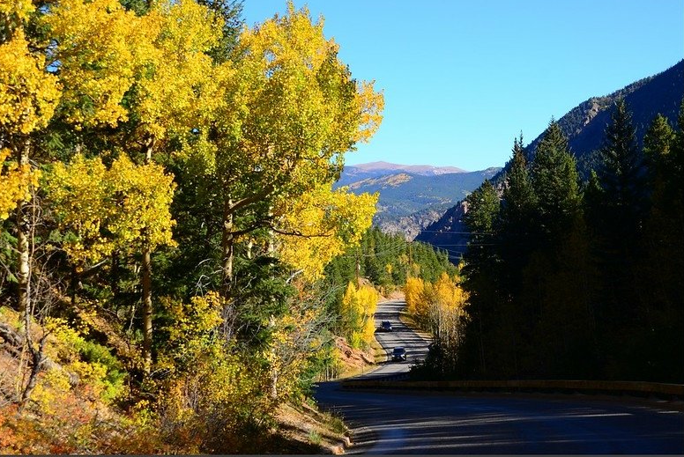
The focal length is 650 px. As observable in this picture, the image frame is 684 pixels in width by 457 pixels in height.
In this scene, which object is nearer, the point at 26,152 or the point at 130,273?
the point at 26,152

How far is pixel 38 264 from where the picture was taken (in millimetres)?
17139

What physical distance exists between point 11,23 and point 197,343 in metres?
7.15

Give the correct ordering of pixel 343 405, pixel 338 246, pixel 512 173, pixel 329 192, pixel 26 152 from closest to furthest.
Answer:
1. pixel 26 152
2. pixel 329 192
3. pixel 338 246
4. pixel 343 405
5. pixel 512 173

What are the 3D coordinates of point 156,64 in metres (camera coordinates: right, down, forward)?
(-3.90, -3.45, 13.59)

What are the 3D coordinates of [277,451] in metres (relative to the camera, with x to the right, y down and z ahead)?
(-1.44, 4.94, 14.35)

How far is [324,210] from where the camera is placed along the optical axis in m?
16.6

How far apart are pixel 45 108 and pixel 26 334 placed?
3.74m

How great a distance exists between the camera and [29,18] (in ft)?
41.8

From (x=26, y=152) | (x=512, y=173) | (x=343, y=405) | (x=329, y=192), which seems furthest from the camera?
(x=512, y=173)

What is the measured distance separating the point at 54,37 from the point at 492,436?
39.9 feet

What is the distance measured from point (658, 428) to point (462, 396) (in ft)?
76.8

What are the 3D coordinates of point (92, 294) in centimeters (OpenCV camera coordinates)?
(-670, 178, 1738)

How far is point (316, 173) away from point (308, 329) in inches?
230

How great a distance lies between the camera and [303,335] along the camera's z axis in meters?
18.5

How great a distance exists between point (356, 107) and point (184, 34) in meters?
4.80

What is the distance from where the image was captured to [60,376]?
12540 millimetres

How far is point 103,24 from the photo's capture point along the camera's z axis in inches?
470

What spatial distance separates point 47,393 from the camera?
11.0 metres

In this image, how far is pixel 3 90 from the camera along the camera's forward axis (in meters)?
10.1

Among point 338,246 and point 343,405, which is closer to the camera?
point 338,246

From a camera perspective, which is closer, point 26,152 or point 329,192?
point 26,152

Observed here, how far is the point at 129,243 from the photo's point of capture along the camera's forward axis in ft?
47.2
